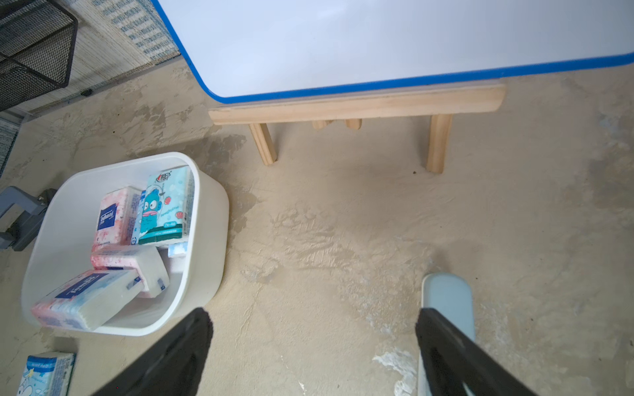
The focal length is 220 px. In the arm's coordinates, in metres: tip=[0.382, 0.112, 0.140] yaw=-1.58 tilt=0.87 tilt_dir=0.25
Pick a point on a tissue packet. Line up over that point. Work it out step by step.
Tissue packet: pixel (168, 202)
Going straight down, the gripper lands at: (354, 304)
Error right in the image ≈ -0.178 m
Error up in the image ≈ 0.089 m
Image right, in the arm's axes = (cos(yaw), sin(yaw)) = (cos(-1.58), sin(-1.58)) = (-0.009, -1.000)
Image up, in the arm's axes = (-sin(yaw), cos(yaw)) = (1.000, -0.009)
Move = error right × image right + error up × image up = -0.178 × (-0.009, -1.000) + 0.089 × (1.000, -0.009) = (0.091, 0.177) m
Target = tip + move = (0.382, 0.112) + (0.091, 0.177) = (0.473, 0.289) m
Length of the move = √(0.091² + 0.177²) = 0.199 m
Lined up to begin with (within 0.02 m)? 0.199 ≥ 0.02, so no
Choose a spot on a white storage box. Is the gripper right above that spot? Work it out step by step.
White storage box: pixel (60, 256)
Going straight down, the gripper lands at: (354, 304)
Error right in the image ≈ -0.357 m
Error up in the image ≈ 0.046 m
Image right, in the arm's axes = (cos(yaw), sin(yaw)) = (cos(-1.58), sin(-1.58)) = (-0.009, -1.000)
Image up, in the arm's axes = (-sin(yaw), cos(yaw)) = (1.000, -0.009)
Move = error right × image right + error up × image up = -0.357 × (-0.009, -1.000) + 0.046 × (1.000, -0.009) = (0.049, 0.357) m
Target = tip + move = (0.382, 0.112) + (0.049, 0.357) = (0.431, 0.469) m
Length of the move = √(0.049² + 0.357²) = 0.360 m
Lined up (within 0.02 m)? 0.360 ≥ 0.02, so no
